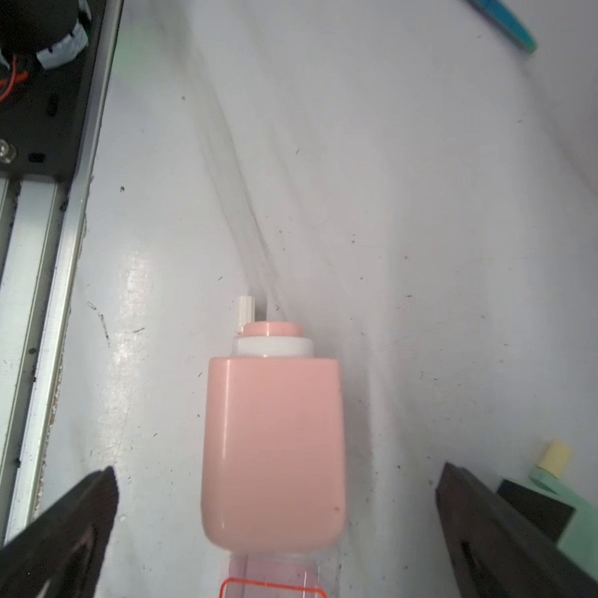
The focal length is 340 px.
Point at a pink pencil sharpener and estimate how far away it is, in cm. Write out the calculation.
Location: (273, 441)
Edges: (205, 431), (344, 431)
Size in the image = 344 − 205 = 139 px
True size ≈ 5.2 cm
Distance from the camera = focal length × true size ÷ size in the image = 340 × 5.2 ÷ 139 = 12.7 cm
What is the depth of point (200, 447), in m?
0.189
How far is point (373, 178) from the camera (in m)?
0.230
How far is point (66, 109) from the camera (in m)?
0.209
